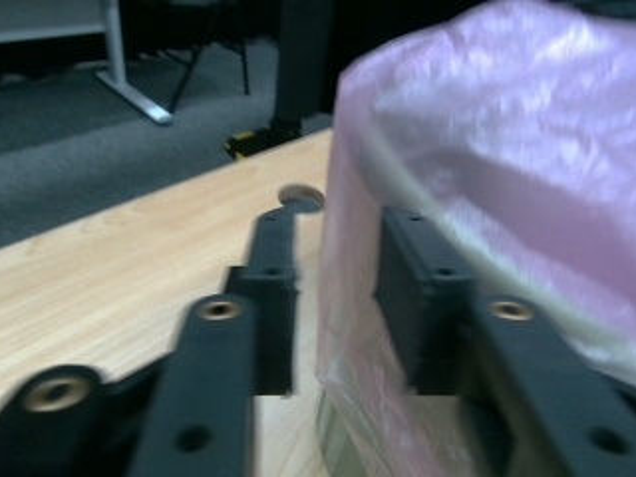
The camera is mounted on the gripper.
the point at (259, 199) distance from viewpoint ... 42.0 cm
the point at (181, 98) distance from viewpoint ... 190.4 cm
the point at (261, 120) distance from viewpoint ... 189.7 cm
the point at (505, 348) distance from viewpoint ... 6.1 cm
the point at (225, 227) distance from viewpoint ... 38.0 cm
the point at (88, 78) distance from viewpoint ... 187.2 cm
